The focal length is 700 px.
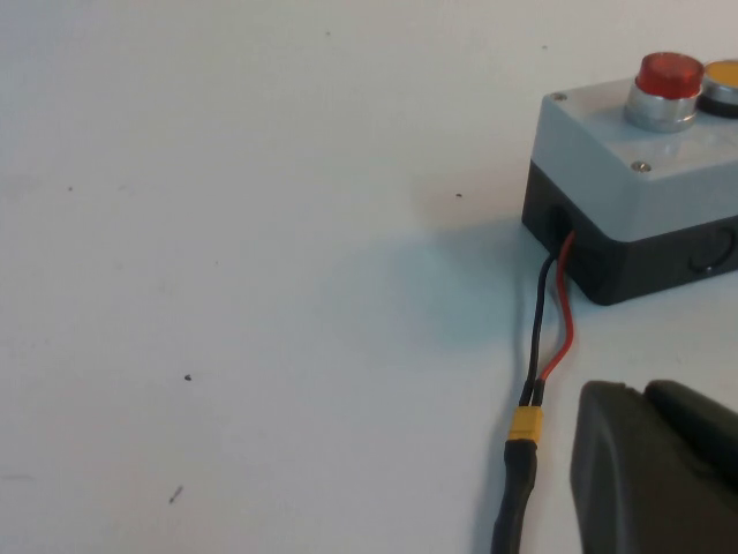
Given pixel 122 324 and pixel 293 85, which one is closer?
pixel 122 324

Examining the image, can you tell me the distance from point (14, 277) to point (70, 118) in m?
0.158

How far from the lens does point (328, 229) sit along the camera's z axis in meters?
0.348

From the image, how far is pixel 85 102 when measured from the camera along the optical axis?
46.3cm

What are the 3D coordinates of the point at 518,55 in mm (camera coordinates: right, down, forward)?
(103, -161, 498)

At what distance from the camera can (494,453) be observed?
24.6 centimetres

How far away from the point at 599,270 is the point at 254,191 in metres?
0.184

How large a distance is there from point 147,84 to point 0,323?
0.766 feet

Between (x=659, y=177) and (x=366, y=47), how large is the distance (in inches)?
12.18

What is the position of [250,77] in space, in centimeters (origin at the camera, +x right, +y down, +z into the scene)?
(-8.3, -14.2, 48.4)

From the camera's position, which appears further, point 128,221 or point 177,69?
point 177,69

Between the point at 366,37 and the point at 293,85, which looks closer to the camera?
the point at 293,85

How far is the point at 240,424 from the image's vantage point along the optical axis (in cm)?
25.9

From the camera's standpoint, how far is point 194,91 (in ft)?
1.542

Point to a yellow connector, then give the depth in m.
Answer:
(529, 426), 0.244 m

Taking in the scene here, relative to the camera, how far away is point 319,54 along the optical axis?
0.510m

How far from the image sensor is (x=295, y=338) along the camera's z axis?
291mm

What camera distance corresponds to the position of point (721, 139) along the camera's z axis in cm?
27.3
